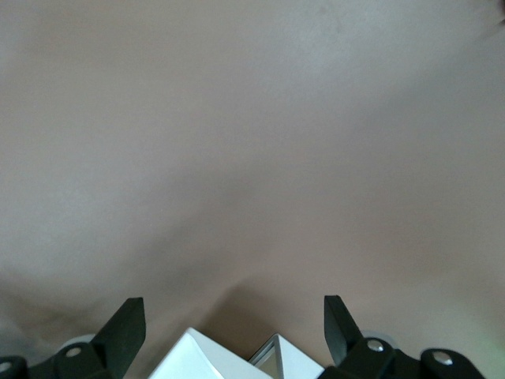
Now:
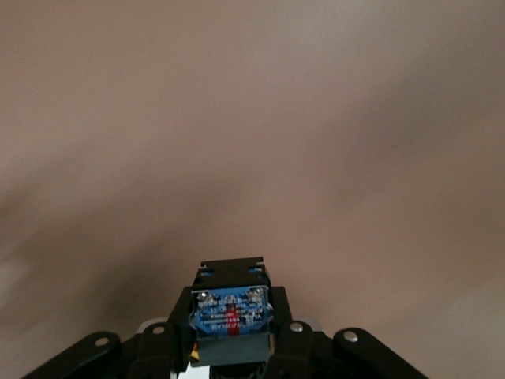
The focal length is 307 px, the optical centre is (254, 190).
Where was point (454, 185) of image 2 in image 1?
[393, 216]
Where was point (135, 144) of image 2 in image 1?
[144, 175]
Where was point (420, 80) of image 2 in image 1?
[364, 134]
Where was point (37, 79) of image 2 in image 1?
[77, 127]
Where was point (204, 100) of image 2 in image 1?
[196, 145]
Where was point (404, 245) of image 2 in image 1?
[352, 261]
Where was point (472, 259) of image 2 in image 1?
[409, 276]
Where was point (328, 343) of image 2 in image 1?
on the gripper
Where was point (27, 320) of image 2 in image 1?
[61, 299]
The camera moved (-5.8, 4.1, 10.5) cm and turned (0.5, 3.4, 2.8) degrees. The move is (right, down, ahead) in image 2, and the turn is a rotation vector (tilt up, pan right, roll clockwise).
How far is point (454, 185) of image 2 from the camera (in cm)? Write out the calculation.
In image 1: (393, 216)
Lens distortion: small
Corrected for the turn = (393, 216) rotated by (-0.5, -3.4, -2.8) degrees = (373, 212)
Shift in x = 373 − 454 = -81 px
Pixels from centre = 373 − 254 = 119 px
Depth = (focal length × move right − pixels from centre × move ahead) ÷ shift = (307 × (-5.8) − 119 × 10.5) ÷ (-81) = (-1780.6 − 1249.5) ÷ (-81) = -3030.1 ÷ (-81) = 37.4 cm
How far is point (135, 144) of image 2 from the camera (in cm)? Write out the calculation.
In image 1: (144, 175)
Lens distortion: small
Corrected for the turn = (144, 175) rotated by (-0.5, -3.4, -2.8) degrees = (122, 183)
Shift in y = 183 − 144 = 39 px
Pixels from centre = 183 − 190 = -7 px
Depth = (focal length × move down − pixels from centre × move ahead) ÷ shift = (307 × 4.1 − (-7) × 10.5) ÷ 39 = (1258.7 − (-73.5)) ÷ 39 = 1332.2 ÷ 39 = 34.2 cm
